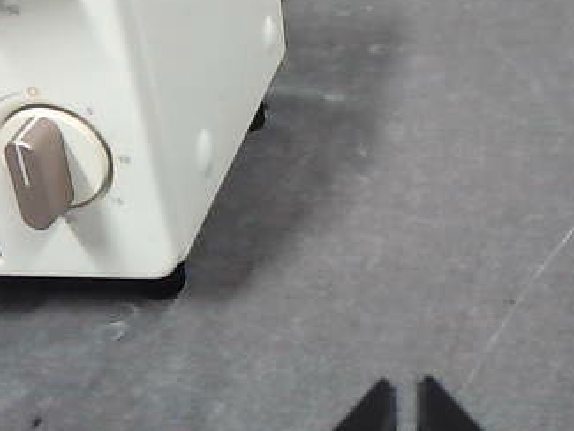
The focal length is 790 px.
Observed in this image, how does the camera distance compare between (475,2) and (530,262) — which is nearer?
(530,262)

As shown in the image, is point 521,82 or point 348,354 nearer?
point 348,354

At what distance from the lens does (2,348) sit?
31.7 cm

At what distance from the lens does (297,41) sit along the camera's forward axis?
0.550m

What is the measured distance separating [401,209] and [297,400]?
123mm

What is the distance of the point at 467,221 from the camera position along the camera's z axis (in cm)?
35.7

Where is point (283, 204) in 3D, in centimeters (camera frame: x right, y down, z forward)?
(-0.2, -0.5, 38.3)

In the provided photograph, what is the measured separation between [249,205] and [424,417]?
285 mm

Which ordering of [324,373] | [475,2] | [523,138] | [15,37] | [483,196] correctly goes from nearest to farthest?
[15,37] < [324,373] < [483,196] < [523,138] < [475,2]

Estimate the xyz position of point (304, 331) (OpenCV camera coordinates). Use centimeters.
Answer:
(0.7, 4.4, 30.8)

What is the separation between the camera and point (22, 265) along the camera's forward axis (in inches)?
12.07

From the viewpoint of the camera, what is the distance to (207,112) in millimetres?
319

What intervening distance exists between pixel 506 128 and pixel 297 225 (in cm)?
14.0

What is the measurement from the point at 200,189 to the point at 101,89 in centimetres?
6.8

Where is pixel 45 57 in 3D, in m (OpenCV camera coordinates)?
(-0.072, -0.048, 0.253)

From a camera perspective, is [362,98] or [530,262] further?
[362,98]

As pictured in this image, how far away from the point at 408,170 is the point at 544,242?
0.283ft

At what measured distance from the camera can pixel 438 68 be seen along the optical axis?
49.8 cm

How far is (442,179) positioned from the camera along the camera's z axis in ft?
1.277

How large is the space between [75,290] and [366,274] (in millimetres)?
119

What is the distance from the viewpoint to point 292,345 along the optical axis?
0.302m

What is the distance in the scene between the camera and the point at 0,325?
1.075 feet

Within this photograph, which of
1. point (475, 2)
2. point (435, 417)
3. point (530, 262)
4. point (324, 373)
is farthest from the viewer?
point (475, 2)
